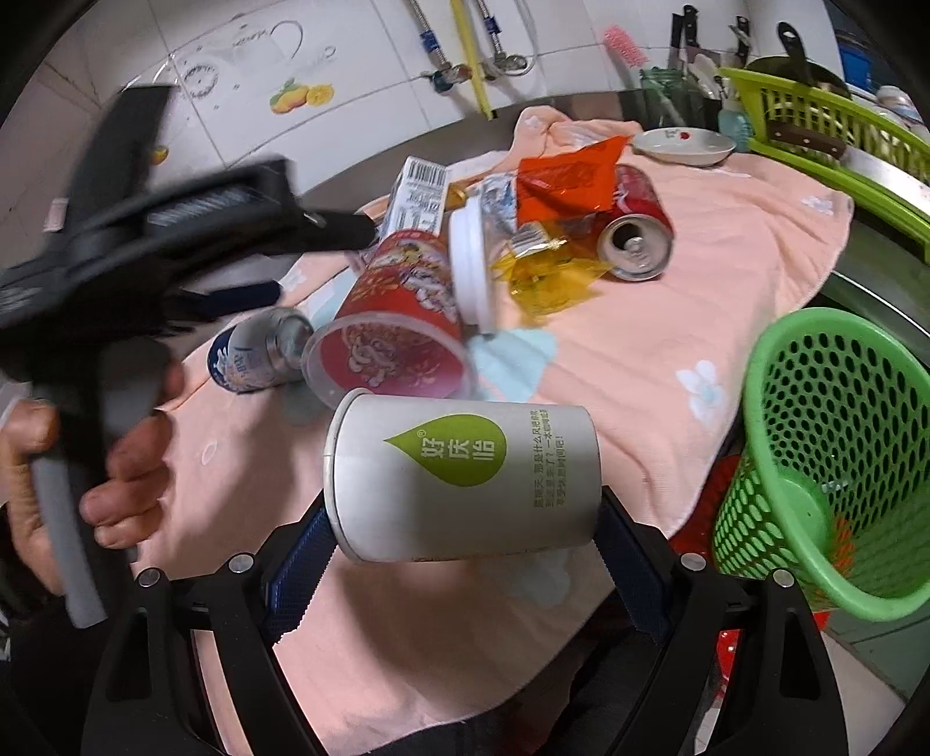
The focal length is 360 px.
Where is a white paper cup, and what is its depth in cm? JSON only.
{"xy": [421, 478], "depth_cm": 9.7}
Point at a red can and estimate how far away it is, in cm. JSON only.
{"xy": [634, 234], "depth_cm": 20.6}
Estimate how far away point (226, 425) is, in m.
0.294
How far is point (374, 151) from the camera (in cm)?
46.5
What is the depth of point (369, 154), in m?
0.463
